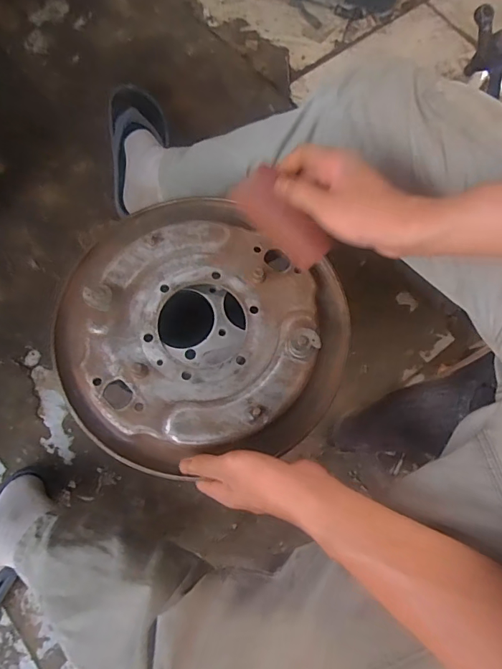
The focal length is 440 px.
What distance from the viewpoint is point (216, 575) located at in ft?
1.249

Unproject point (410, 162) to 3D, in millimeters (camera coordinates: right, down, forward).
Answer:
(160, -173, 440)

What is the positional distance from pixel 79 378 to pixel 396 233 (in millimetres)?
328

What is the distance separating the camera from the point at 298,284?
0.472 metres

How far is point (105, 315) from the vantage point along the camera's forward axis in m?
0.452

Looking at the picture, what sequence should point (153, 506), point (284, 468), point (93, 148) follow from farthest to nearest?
point (93, 148)
point (153, 506)
point (284, 468)

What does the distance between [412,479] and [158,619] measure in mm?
235

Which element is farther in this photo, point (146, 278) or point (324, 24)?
point (324, 24)

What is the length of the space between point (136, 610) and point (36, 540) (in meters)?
0.186

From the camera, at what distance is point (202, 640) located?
0.322m

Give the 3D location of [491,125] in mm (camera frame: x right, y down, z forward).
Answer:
(223, -193, 405)

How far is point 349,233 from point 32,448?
0.584 meters

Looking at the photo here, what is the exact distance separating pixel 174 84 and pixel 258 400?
2.264 feet

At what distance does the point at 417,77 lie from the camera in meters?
0.451

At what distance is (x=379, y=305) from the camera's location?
742mm

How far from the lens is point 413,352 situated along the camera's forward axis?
733mm

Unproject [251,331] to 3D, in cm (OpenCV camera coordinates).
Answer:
(0.0, -0.3, 45.8)

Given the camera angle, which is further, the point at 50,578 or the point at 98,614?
the point at 50,578

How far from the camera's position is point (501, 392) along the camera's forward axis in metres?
0.372

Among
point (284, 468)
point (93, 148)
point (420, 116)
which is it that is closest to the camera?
point (284, 468)

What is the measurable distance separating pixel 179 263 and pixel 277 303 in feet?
0.375

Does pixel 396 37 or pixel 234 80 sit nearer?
pixel 234 80

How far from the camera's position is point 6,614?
61.4 cm
